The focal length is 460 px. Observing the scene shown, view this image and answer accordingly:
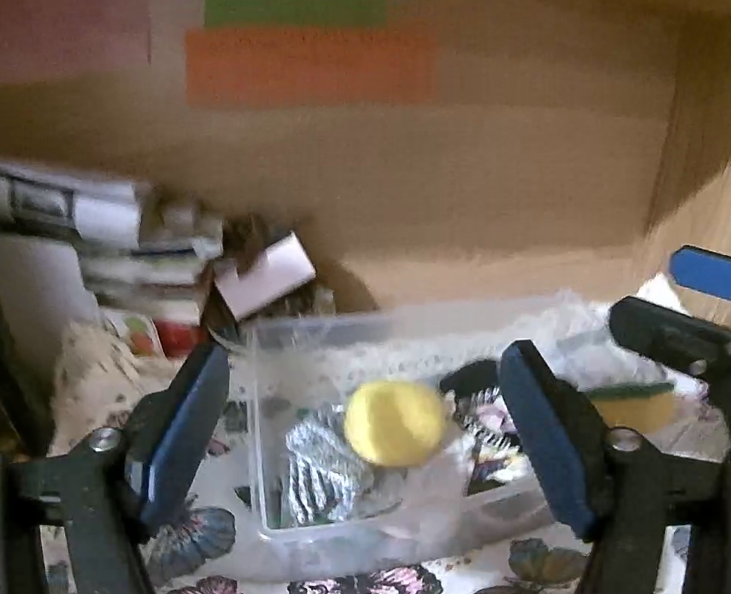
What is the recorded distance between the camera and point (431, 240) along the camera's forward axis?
441 millimetres

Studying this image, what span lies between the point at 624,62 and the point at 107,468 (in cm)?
52.4

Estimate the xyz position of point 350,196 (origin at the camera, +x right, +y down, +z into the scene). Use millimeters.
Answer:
(-13, -88, 396)

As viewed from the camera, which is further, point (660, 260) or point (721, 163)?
point (660, 260)

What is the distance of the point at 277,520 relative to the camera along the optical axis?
0.185 metres

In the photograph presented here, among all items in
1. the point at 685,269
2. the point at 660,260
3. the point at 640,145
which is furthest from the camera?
the point at 660,260

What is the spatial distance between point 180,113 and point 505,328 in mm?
321

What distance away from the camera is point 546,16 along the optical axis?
339mm

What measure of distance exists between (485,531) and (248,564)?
0.130m

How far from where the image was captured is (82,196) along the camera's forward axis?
215 mm

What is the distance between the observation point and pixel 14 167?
0.643 ft

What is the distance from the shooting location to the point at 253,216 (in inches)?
14.13

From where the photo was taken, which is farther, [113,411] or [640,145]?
[640,145]

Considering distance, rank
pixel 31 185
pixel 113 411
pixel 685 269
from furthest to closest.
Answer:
pixel 113 411 → pixel 31 185 → pixel 685 269

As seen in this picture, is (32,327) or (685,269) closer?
(685,269)

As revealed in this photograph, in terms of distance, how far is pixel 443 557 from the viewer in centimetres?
22.5

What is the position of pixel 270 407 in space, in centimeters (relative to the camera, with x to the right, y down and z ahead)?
(-7.0, 8.4, 33.0)

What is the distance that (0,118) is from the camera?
271 mm

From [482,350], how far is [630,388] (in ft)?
0.537

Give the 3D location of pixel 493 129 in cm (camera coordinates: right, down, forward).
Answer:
(12.1, -15.4, 39.3)

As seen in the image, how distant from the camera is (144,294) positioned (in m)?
0.272

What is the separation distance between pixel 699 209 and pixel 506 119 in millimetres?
260

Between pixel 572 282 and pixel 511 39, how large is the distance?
0.990ft
